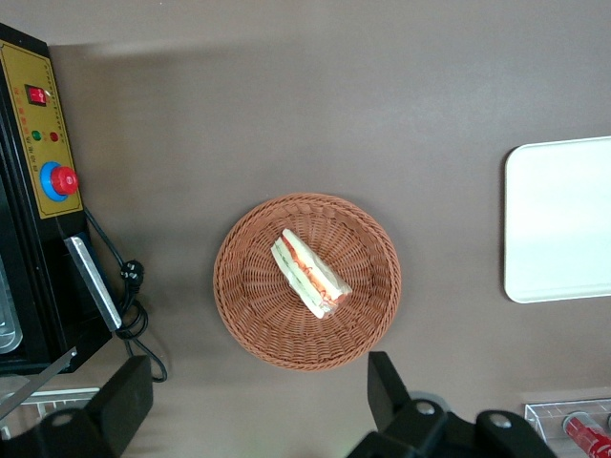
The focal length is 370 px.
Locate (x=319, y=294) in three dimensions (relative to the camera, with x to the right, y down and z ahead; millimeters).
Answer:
(15, 84, 519)

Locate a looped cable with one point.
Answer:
(131,295)

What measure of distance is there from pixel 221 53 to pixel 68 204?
0.328 metres

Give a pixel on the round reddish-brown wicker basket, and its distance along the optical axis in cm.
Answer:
(229,286), 59.3 cm

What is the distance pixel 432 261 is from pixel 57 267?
0.574 m

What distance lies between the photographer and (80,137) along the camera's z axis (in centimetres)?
59.1

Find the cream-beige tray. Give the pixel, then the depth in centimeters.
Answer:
(558,219), 60.3 centimeters

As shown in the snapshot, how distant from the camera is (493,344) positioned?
0.650 m

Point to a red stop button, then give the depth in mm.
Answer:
[65,180], 537 mm

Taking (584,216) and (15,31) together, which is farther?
(584,216)

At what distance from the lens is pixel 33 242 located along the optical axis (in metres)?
0.483

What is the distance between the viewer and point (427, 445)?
88 millimetres

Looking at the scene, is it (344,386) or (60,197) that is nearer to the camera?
(60,197)

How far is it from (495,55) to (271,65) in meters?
0.341

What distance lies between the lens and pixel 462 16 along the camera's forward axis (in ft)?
1.799

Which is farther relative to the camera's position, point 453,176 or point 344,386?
point 344,386

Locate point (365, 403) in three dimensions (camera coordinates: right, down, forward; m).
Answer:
(0.104, 0.311, 0.677)

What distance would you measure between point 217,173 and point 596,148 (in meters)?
0.602

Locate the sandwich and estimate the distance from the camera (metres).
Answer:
(310, 275), 0.533 metres

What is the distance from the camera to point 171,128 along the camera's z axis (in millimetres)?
587

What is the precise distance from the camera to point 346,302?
0.631 metres

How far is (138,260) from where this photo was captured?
63.0 cm
